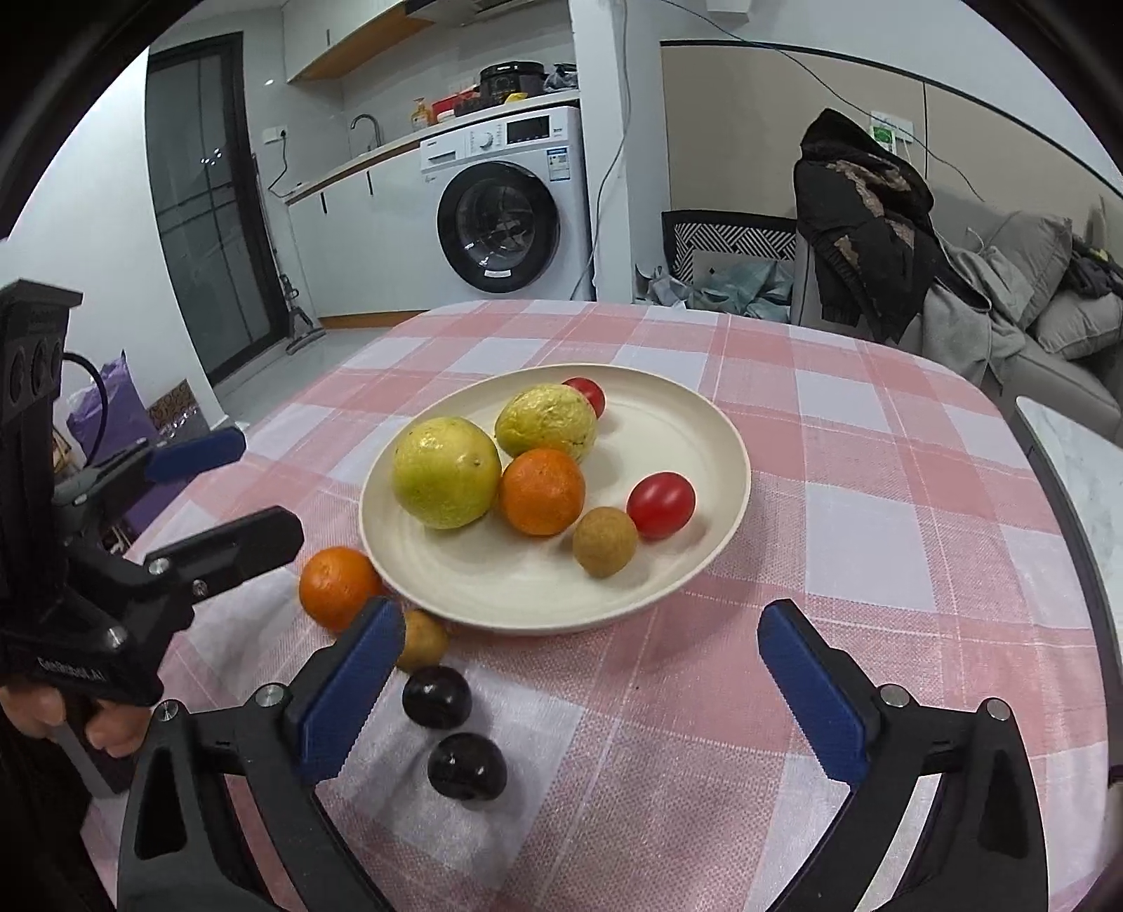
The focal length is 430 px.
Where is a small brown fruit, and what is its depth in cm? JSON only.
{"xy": [605, 541], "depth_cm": 17.1}
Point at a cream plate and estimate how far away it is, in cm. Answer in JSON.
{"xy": [674, 421], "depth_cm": 25.0}
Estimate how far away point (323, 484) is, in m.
0.257
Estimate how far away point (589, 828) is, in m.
0.107
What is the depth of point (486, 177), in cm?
112.1
